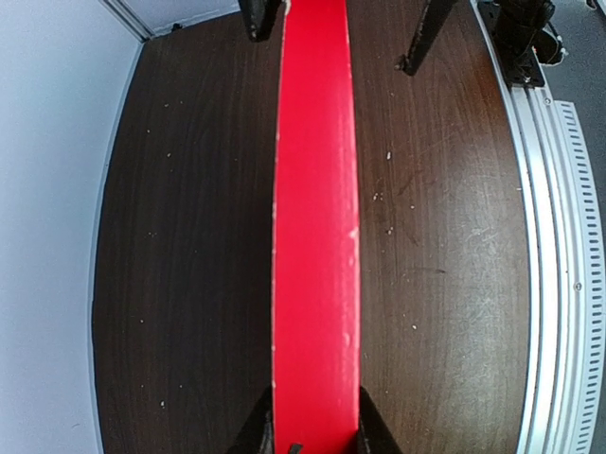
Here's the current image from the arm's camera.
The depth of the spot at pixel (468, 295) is 0.36 metres.
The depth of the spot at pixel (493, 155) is 0.38 metres.
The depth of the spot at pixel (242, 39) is 0.51 metres.
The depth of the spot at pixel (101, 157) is 0.54 metres.
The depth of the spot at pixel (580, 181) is 0.34 metres.
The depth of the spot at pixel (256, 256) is 0.43 metres.
